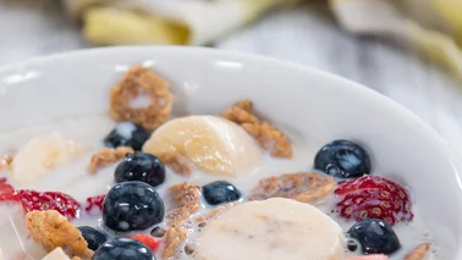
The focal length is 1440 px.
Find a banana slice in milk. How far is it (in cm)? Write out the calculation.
Location: (268, 241)
Edge pixels: (196, 249), (342, 233)
Span in the image = √((342 - 196)² + (249 - 233)²) = 147 px
True span ≈ 3.4 cm
Depth = focal length × true span / span in the image = 1440 × 3.4 / 147 = 33.3 cm
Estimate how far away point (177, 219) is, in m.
0.351
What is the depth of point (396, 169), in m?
0.361
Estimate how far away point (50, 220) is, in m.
0.333
